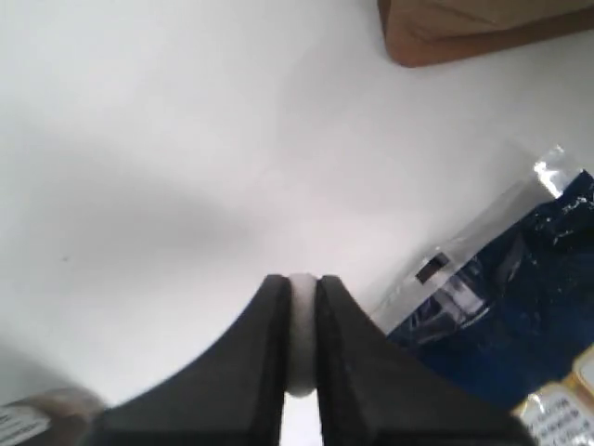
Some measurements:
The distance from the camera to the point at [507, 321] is 5.3 inches.
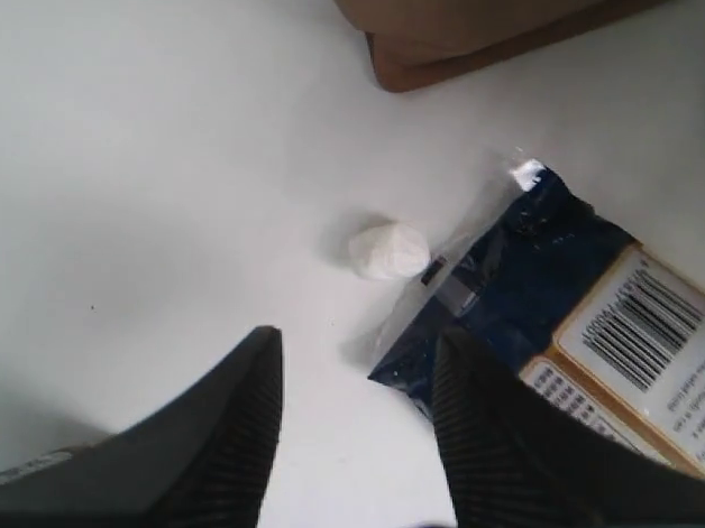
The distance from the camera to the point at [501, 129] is 8.1 inches.
